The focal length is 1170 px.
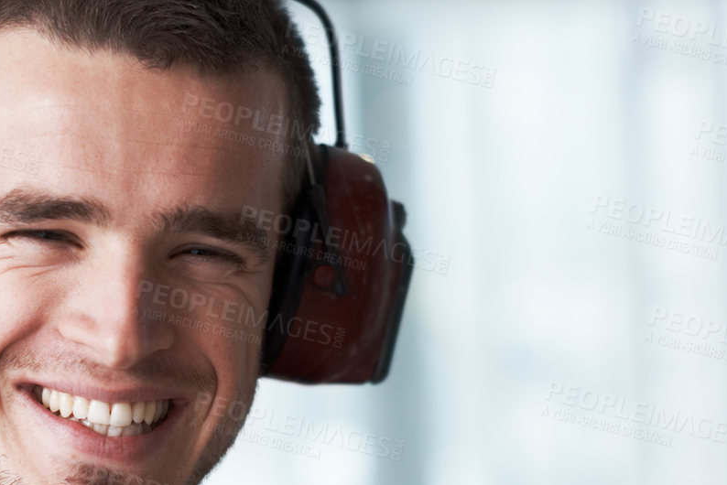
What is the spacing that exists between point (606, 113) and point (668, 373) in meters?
1.04

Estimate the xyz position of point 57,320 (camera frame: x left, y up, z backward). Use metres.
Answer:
(0.27, -0.07, -1.00)

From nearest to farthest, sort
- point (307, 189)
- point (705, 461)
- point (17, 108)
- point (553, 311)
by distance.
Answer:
1. point (17, 108)
2. point (307, 189)
3. point (705, 461)
4. point (553, 311)

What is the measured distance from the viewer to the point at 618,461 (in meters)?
4.57

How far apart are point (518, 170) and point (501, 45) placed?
586 mm

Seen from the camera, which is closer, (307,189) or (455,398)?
(307,189)

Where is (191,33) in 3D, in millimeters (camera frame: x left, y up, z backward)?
(152, 184, -1035)

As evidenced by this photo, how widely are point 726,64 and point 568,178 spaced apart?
787 mm

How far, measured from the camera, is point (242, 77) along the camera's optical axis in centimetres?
107

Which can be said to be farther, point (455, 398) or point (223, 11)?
point (455, 398)

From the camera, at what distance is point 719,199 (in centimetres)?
441

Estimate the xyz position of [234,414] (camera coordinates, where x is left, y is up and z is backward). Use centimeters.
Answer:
(12, -16, -108)

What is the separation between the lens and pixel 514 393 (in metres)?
5.28

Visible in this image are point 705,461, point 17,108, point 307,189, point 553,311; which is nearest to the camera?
point 17,108

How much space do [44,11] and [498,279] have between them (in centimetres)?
439

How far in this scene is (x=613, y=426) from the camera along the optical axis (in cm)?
453

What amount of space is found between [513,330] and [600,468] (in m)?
0.77

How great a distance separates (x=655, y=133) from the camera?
179 inches

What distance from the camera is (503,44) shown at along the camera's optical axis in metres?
5.35

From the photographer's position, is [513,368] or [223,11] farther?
[513,368]

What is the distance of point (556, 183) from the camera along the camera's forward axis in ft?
16.5

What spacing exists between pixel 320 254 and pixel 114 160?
26cm

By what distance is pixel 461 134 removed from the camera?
18.1 feet
